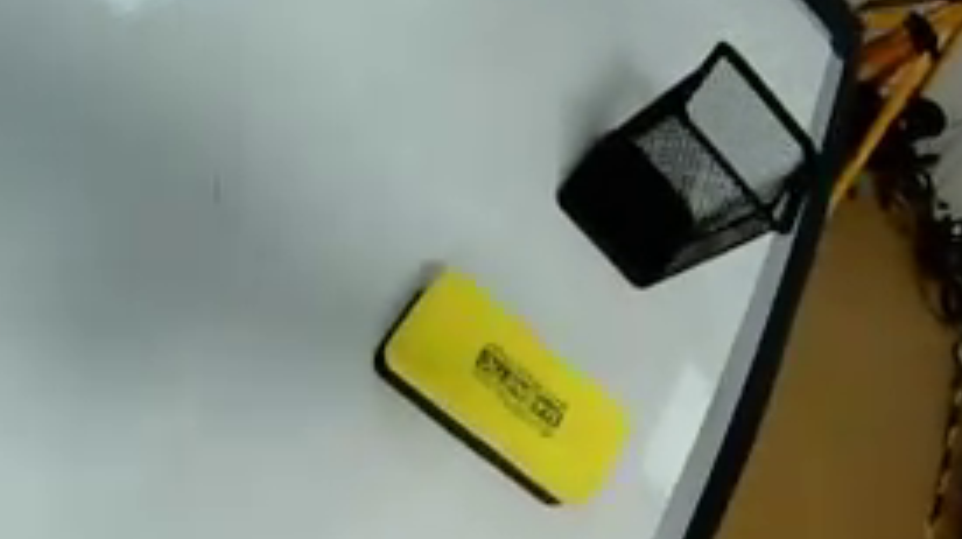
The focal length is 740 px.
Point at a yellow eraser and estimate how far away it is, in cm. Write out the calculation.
Pixel: (456, 351)
Opposite edges: (406, 310), (608, 478)
Size in pixels = √((608 − 406)² + (478 − 310)²) = 263 px
Real size ≈ 11.3 cm
Distance = focal length × real size ÷ size in pixels = 740 × 11.3 ÷ 263 = 31.8 cm
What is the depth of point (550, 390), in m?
0.315
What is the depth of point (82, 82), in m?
0.266
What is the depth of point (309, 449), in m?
0.279
